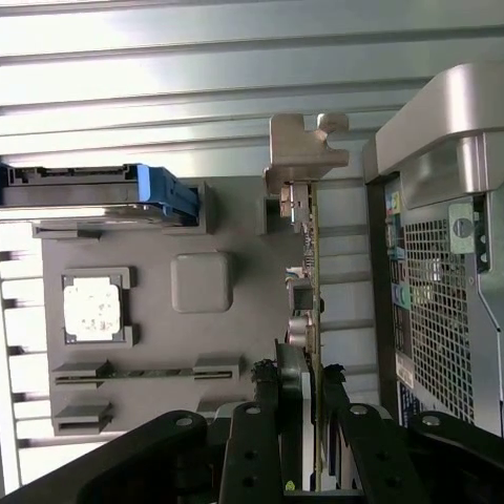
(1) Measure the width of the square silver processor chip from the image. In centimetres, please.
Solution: 4.5 cm
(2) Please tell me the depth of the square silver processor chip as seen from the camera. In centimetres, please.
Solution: 32.5 cm
